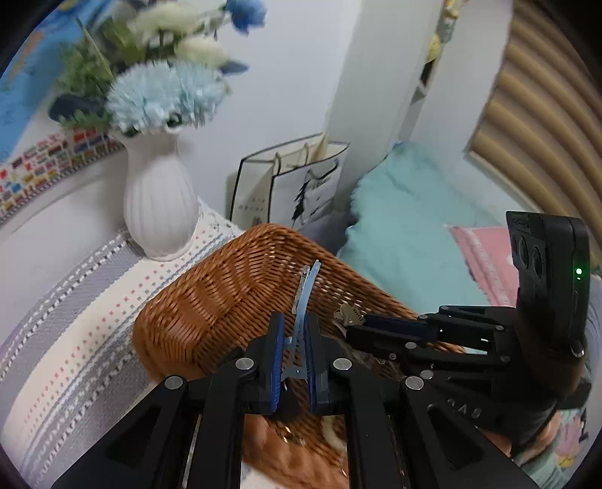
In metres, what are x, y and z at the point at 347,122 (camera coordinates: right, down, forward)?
(0.151, -0.401, 0.595)

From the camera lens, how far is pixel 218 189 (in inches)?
16.57

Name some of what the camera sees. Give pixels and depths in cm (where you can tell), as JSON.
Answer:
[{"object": "pale blue clip", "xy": [303, 301], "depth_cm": 12.2}, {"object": "wicker basket", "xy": [226, 286], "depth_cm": 21.7}, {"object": "striped cloth", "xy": [75, 309]}]

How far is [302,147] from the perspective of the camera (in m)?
0.54

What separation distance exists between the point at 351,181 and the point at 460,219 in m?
0.39

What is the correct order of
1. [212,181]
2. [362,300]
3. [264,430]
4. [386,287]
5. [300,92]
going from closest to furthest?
[264,430] < [362,300] < [386,287] < [212,181] < [300,92]

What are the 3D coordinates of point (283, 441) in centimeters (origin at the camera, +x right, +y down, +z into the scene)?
(-1.0, 14.8, 14.3)

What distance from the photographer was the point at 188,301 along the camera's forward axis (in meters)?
0.18

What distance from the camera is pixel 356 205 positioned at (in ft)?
1.21

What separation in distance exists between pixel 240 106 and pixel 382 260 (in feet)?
1.13

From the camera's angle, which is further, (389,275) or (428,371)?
(389,275)

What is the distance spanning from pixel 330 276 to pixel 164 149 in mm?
204

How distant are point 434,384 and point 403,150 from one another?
0.82 meters

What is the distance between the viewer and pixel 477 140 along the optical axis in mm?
780

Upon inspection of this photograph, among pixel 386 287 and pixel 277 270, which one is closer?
pixel 277 270

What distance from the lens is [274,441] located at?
13.1 cm

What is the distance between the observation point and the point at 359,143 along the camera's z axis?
2.029 ft

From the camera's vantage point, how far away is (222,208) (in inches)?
18.38
